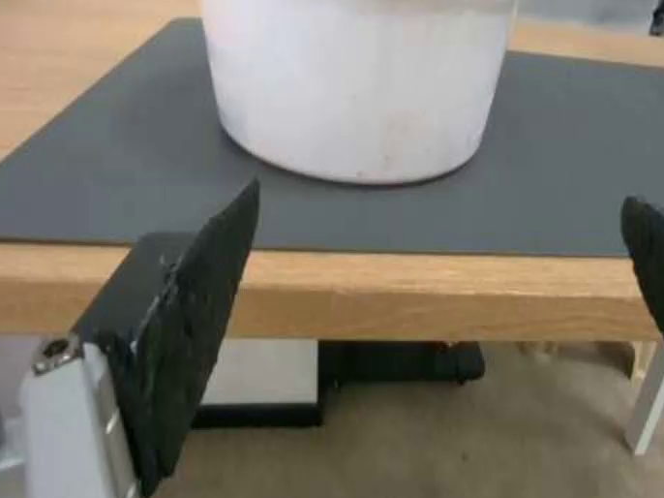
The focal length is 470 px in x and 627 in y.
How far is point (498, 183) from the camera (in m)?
0.33
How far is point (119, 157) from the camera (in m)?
0.29
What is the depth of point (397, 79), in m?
0.27
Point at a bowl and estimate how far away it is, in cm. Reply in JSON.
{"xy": [354, 63], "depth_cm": 25.7}
